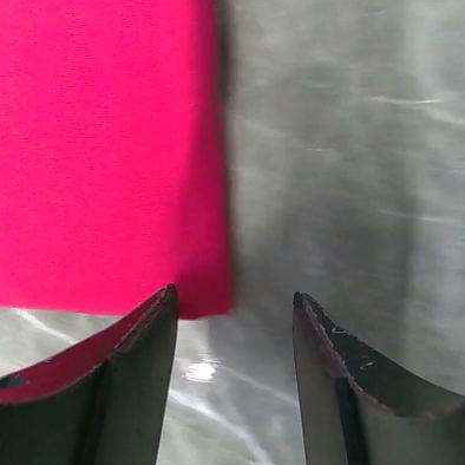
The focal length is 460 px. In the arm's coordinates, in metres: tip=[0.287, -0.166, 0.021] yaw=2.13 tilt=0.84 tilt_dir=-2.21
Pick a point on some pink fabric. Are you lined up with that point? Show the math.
Pink fabric: pixel (51, 152)
Where the gripper would land if lowered straight down: (249, 295)
Error right in the image ~ -0.075 m
Error up in the image ~ 0.049 m
Image right, in the arm's axes = (cos(yaw), sin(yaw)) = (cos(2.13), sin(2.13)) = (-0.531, 0.848)
Image up, in the arm's axes = (-sin(yaw), cos(yaw)) = (-0.848, -0.531)
Move = error right * image right + error up * image up = -0.075 * (-0.531, 0.848) + 0.049 * (-0.848, -0.531) = (-0.002, -0.090) m
Goal = tip + move = (0.287, -0.166) + (-0.002, -0.090) = (0.285, -0.256) m
Distance to move = sqrt((-0.002)**2 + (-0.090)**2) = 0.090 m
Lined up (within 0.02 m)? 0.090 >= 0.02, so no
